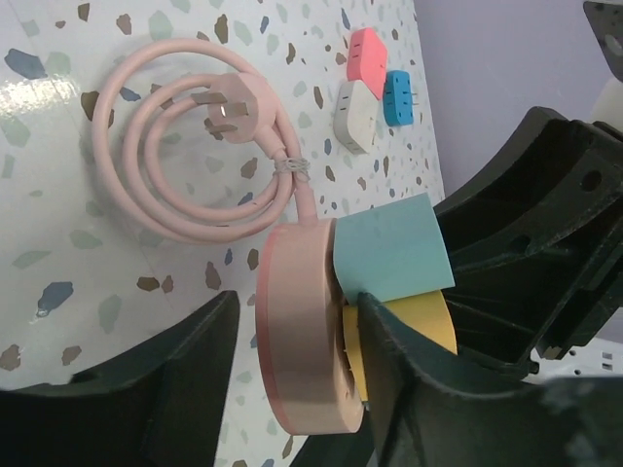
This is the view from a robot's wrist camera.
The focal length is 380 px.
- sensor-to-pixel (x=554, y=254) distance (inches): 6
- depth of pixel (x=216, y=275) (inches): 10
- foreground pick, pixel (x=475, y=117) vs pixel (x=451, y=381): pixel (x=451, y=381)
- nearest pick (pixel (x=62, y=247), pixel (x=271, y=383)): pixel (x=271, y=383)
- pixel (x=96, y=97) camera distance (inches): 8
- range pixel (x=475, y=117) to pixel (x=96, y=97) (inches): 22
